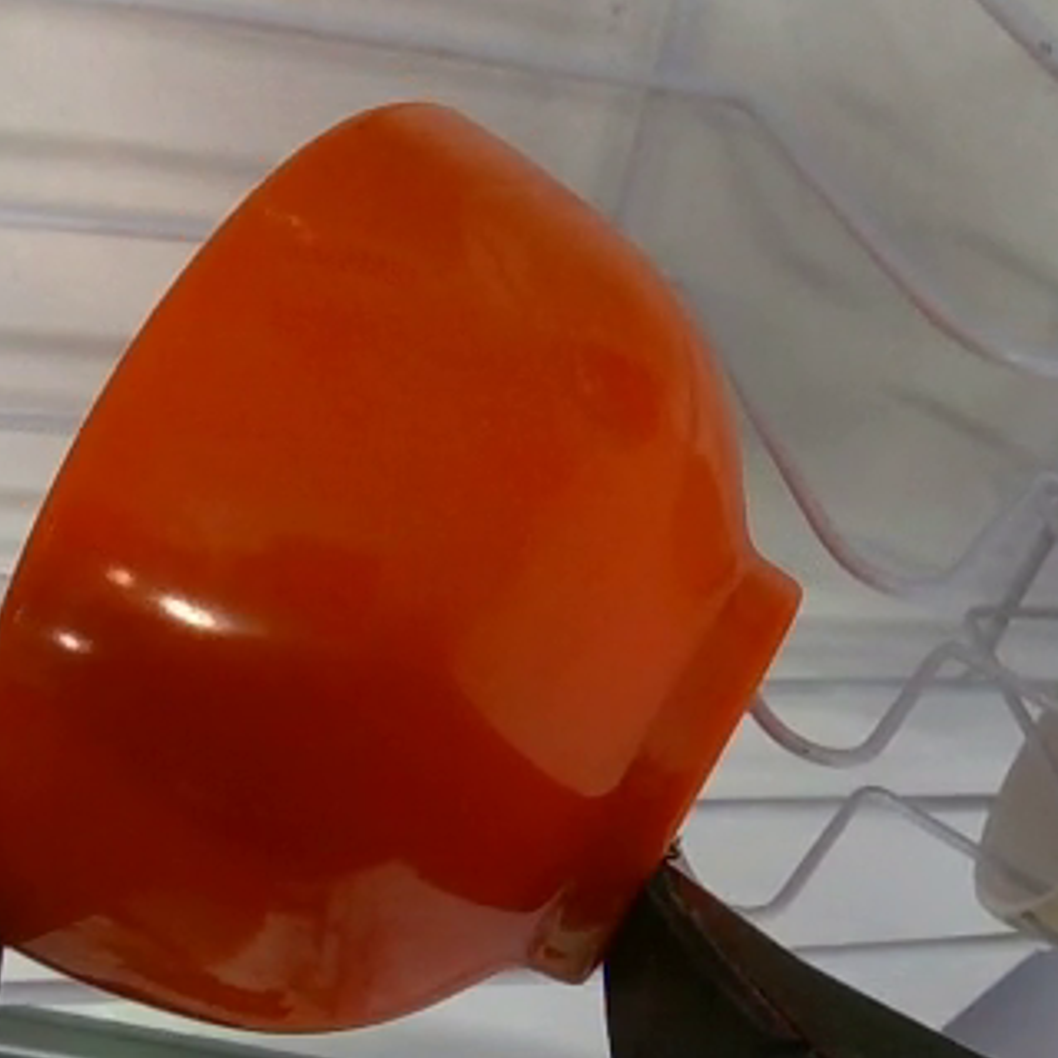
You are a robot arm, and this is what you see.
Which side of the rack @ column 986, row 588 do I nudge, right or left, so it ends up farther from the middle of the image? left
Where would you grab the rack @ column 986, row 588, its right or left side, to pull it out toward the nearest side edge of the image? right
